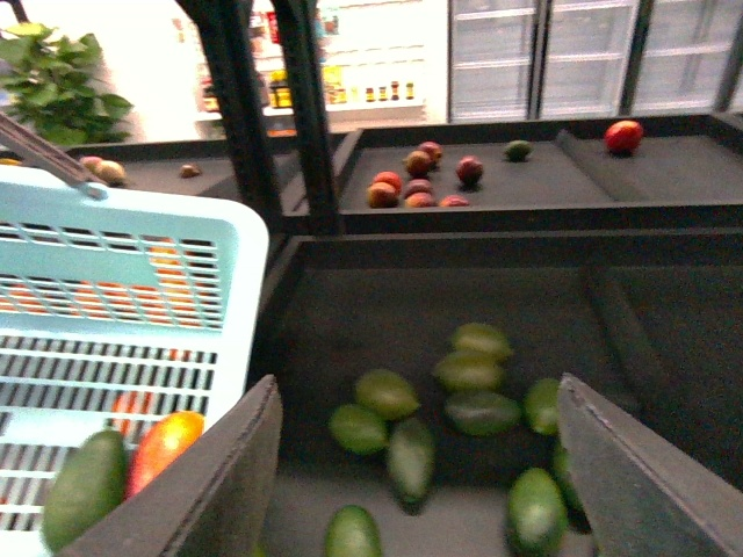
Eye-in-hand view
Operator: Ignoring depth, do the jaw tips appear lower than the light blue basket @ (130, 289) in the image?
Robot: Yes.
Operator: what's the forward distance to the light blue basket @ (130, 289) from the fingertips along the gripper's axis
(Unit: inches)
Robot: 11.4 in forward.
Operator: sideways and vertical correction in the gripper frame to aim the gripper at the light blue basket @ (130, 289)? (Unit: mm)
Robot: Move 233 mm left and 148 mm down.
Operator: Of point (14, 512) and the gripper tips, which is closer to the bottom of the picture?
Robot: Point (14, 512) is closer to the bottom edge than the gripper tips.
